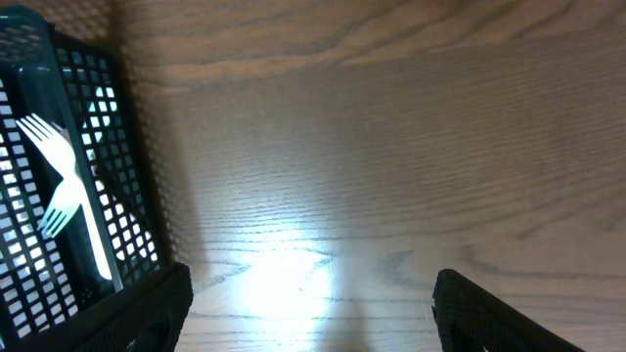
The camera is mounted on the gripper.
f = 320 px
- What horizontal-and-vertical displacement aligns the gripper with the black basket near (62, 82)? Answer in mm.
- Left 172 mm, up 39 mm.
- Determine the axial distance between the fingertips and the black basket near (62, 82). Answer in mm.
- 150 mm.
